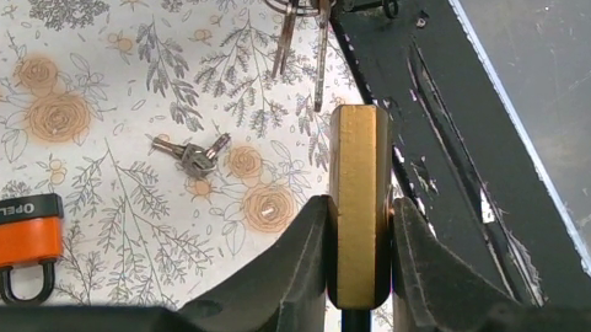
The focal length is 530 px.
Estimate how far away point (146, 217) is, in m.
0.386
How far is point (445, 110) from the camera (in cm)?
48.0
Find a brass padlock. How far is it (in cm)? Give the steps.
Position in the image: (359, 197)
Edges: (359, 310), (361, 105)
Span in pixels = sqrt((361 - 359)^2 + (310 - 105)^2) = 205 px
Actual span ≈ 4.5 cm
Distance = focal length * actual span / span in pixels = 530 * 4.5 / 205 = 11.6 cm
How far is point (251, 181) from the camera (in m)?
0.415
